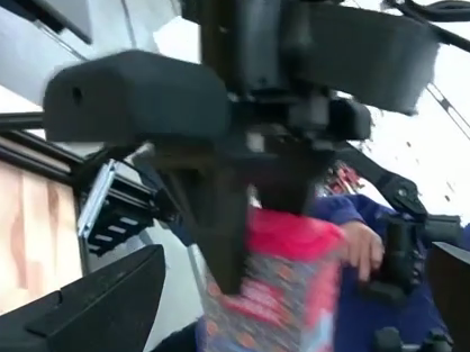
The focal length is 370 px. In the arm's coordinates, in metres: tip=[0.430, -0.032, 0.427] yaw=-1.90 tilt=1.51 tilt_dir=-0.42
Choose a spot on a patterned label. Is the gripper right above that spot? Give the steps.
Patterned label: pixel (267, 309)
Where the gripper would land: left of the picture
Error right in the picture ~ 0.041 m
Error up in the picture ~ 0.038 m
Picture right, in the arm's axes = (cos(yaw), sin(yaw)) = (cos(-1.90), sin(-1.90)) = (-0.323, -0.946)
Picture up, in the arm's axes = (-sin(yaw), cos(yaw)) = (0.946, -0.323)
Move = error right * picture right + error up * picture up = 0.041 * (-0.323, -0.946) + 0.038 * (0.946, -0.323) = (0.023, -0.051) m
New position = tip + move = (0.430, -0.032) + (0.023, -0.051) = (0.453, -0.083) m
Length of the move = sqrt(0.023**2 + (-0.051)**2) = 0.056 m
Lined up (within 0.02 m)? 0.056 >= 0.02, so no
